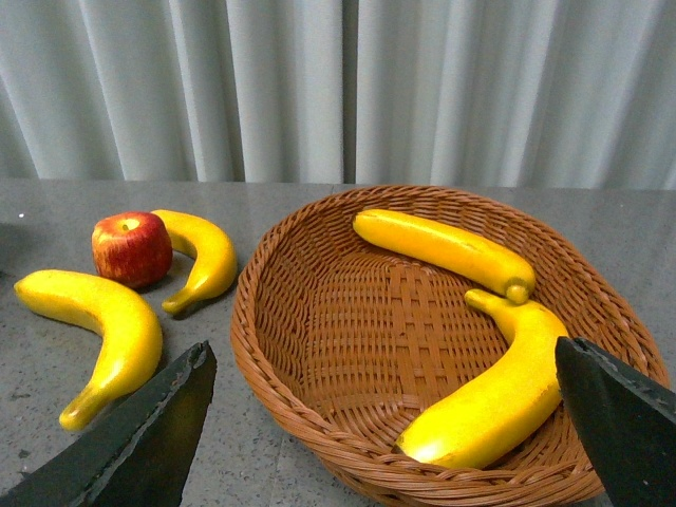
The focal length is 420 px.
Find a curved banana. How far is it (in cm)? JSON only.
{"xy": [433, 242], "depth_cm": 38.0}
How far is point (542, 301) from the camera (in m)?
0.339
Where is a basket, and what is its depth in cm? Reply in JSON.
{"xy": [353, 333], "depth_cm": 32.4}
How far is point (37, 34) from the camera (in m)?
0.566
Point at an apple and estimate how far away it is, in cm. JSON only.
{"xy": [132, 250], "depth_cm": 36.8}
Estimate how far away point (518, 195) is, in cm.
61.2
